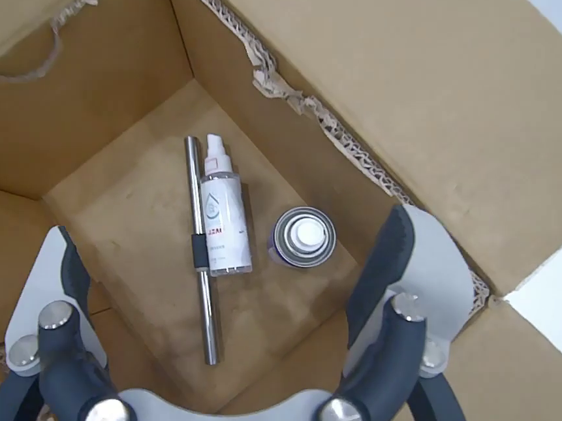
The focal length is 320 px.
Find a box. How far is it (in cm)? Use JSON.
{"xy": [32, 57], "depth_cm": 21.6}
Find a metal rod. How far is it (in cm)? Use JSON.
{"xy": [209, 312], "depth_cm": 29.9}
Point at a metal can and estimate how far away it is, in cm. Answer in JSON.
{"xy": [302, 238], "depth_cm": 24.2}
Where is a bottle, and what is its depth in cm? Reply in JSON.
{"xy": [226, 231], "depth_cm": 28.7}
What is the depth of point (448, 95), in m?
0.180
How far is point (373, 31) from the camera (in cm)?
18.9
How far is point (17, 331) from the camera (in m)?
0.084
